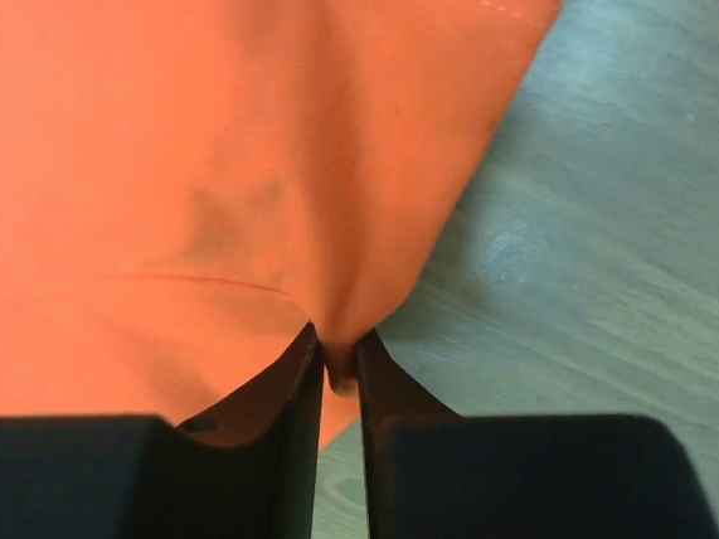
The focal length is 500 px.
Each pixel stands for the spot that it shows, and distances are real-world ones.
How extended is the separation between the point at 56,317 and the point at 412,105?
0.133 metres

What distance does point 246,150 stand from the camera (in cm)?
12.4

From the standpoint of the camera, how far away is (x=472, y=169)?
0.122m

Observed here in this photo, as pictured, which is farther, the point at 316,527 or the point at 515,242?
the point at 316,527

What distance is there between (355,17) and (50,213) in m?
0.102

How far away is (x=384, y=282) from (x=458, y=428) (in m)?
0.104

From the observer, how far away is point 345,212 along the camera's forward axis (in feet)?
0.415

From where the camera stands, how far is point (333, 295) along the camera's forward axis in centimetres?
13.6

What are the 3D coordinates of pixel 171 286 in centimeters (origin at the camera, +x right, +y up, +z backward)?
(-5.6, -0.5, -14.7)

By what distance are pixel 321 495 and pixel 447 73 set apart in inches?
6.25

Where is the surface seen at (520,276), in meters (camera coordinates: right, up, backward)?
(0.045, -0.002, -0.137)

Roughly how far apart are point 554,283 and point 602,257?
1.4cm

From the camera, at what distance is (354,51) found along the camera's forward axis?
0.110 meters

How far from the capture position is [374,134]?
0.388 feet

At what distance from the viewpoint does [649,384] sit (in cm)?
14.8

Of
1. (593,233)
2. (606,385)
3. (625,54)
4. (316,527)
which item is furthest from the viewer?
(316,527)

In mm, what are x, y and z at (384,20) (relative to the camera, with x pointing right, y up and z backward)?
(5, 54, -107)

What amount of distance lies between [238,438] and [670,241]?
0.388ft

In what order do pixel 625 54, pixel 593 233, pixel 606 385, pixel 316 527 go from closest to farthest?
pixel 625 54 < pixel 593 233 < pixel 606 385 < pixel 316 527

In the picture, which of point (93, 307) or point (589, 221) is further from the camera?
point (93, 307)

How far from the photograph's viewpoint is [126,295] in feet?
0.498

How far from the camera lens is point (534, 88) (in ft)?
0.373

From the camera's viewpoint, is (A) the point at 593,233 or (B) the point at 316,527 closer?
(A) the point at 593,233
